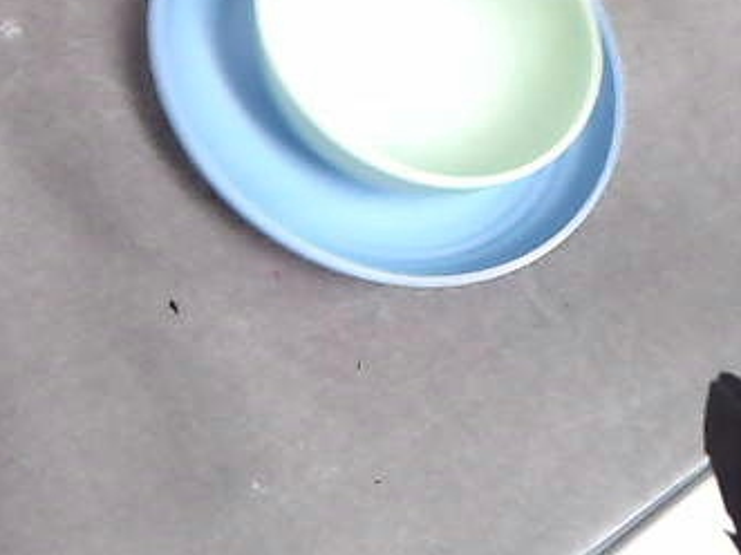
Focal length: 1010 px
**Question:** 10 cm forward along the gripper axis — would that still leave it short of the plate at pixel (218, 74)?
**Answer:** yes

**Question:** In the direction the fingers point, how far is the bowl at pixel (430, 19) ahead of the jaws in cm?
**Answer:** approx. 33.8 cm

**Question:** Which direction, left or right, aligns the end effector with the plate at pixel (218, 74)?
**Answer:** left

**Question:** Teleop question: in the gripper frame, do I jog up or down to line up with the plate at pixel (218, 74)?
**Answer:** down

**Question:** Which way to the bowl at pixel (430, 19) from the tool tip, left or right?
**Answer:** right

